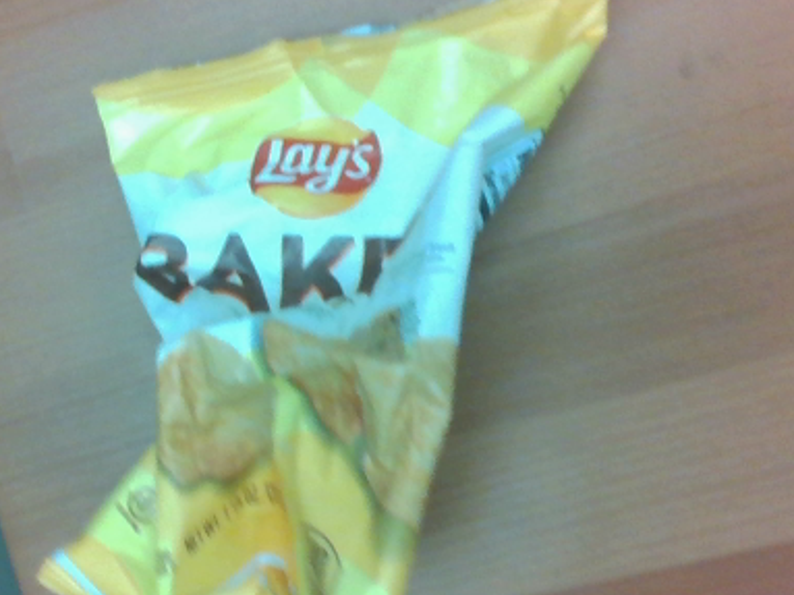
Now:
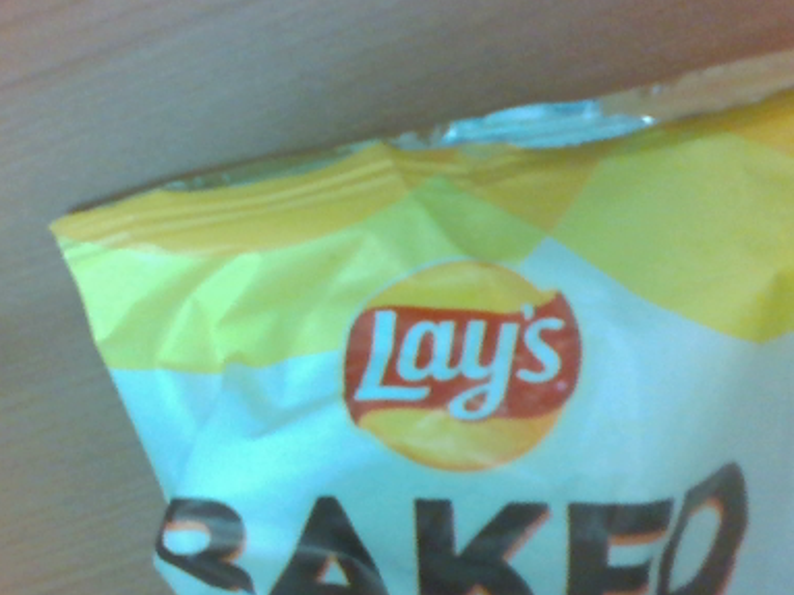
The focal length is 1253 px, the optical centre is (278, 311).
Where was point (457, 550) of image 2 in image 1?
[305, 263]
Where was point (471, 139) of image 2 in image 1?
[333, 41]
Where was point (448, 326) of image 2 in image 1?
[310, 147]
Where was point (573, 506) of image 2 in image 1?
[366, 239]
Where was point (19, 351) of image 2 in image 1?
[66, 174]
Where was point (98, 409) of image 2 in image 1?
[110, 212]
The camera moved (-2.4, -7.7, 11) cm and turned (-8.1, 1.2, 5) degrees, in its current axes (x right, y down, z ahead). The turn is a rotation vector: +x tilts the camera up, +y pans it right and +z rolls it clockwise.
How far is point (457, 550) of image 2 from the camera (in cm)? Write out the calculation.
Same point in image 1: (305, 263)
Lens distortion: small
With the camera's turn undone = (305, 263) rotated by (8.1, -1.2, -5) degrees = (267, 83)
Disparity in y = 83 - 550 = -467 px
Pixels from centre = 83 - 311 = -228 px
Depth = (focal length · move down - pixels from centre · move ahead) / disparity = (1253 · (-7.7) - (-228) · 11) / (-467) = (-9648.1 - (-2508)) / (-467) = -7140.1 / (-467) = 15.3 cm
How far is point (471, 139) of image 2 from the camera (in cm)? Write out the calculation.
Same point in image 1: (333, 41)
Lens distortion: small
With the camera's turn undone = (333, 41) rotated by (8.1, -1.2, -5) degrees = (276, -154)
Disparity in y = -154 - 139 = -293 px
Pixels from centre = -154 - 311 = -465 px
Depth = (focal length · move down - pixels from centre · move ahead) / disparity = (1253 · (-7.7) - (-465) · 11) / (-293) = (-9648.1 - (-5115)) / (-293) = -4533.1 / (-293) = 15.5 cm
